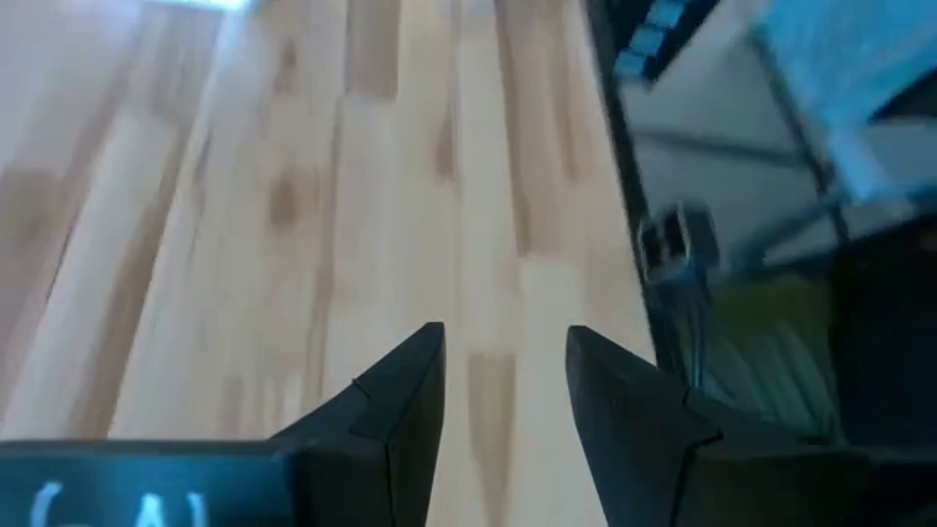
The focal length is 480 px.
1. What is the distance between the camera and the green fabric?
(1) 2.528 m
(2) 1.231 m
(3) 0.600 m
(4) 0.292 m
(3)
